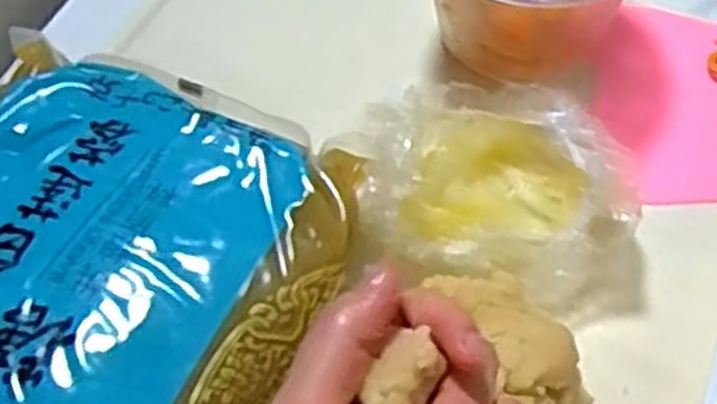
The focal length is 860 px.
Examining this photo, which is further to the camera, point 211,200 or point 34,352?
point 211,200

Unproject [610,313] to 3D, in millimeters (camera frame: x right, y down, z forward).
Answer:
(121, 54, 408)

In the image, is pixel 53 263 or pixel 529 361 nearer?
pixel 529 361

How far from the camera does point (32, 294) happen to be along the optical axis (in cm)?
37.0

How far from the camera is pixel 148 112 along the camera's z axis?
42.5 cm

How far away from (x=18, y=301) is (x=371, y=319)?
16.2 cm

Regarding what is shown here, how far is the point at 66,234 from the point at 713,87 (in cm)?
33.2

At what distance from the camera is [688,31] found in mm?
468

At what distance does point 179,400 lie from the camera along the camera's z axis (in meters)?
0.35

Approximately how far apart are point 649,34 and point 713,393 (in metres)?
0.21

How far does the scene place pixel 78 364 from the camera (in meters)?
0.36

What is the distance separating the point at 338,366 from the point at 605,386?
0.570ft

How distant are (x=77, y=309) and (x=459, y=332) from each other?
0.17 meters

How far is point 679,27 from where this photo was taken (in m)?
0.47

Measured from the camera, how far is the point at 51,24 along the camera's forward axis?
1.694 feet

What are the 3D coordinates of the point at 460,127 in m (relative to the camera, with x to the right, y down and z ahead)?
(0.052, -0.037, 0.427)

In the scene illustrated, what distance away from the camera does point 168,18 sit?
0.52m

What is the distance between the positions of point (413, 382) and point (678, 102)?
26.8cm

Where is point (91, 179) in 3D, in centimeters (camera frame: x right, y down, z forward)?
(-11.3, -1.2, 40.4)

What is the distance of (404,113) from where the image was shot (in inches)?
15.80
